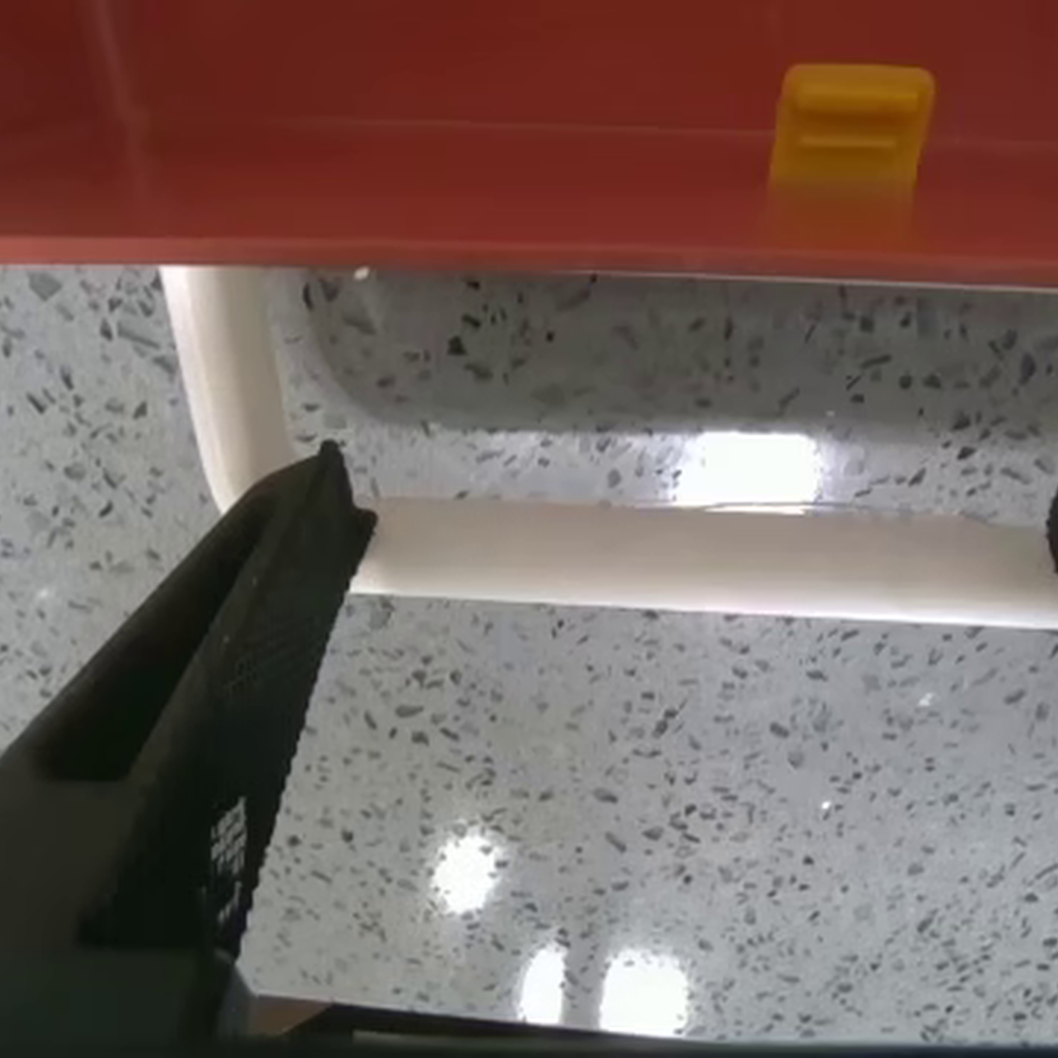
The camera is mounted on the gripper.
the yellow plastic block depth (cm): 10
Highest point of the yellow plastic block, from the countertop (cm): 3
